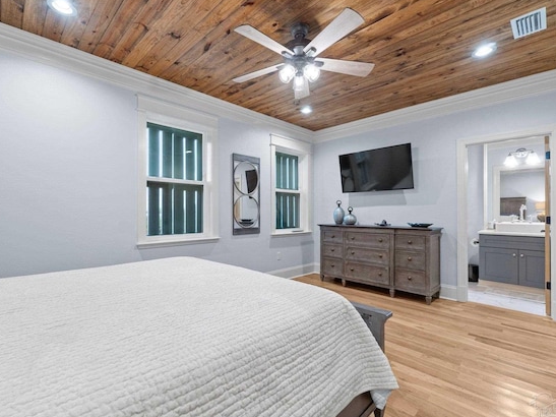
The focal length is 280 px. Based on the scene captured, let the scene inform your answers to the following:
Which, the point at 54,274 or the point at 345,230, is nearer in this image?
the point at 54,274

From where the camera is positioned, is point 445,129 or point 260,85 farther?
point 445,129

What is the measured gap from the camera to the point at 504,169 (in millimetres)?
5087

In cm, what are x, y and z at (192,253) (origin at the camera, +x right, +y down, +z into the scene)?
(-103, 54, 330)

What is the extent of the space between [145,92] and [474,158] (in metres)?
5.29

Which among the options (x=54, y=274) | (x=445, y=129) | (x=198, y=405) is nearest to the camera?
(x=198, y=405)

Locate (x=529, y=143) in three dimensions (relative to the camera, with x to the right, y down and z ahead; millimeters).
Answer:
(4053, -1047, 4846)

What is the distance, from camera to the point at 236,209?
12.6ft

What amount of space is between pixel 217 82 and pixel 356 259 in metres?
2.91

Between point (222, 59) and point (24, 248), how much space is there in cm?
234

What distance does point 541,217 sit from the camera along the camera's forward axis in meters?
4.62

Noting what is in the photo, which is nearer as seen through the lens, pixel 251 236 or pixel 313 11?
pixel 313 11

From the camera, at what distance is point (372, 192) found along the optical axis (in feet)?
14.4

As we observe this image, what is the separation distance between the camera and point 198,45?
237 cm

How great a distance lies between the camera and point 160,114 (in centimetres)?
304

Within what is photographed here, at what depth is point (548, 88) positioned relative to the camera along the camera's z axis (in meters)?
3.12

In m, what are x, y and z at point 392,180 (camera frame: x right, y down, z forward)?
(1.61, -0.40, 4.10)

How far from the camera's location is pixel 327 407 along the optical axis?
104 cm

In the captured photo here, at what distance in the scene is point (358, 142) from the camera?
14.9ft

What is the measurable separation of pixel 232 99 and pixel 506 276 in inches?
185

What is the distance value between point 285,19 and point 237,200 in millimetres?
2261

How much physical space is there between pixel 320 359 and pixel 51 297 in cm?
125

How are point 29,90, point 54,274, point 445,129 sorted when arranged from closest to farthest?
point 54,274 → point 29,90 → point 445,129
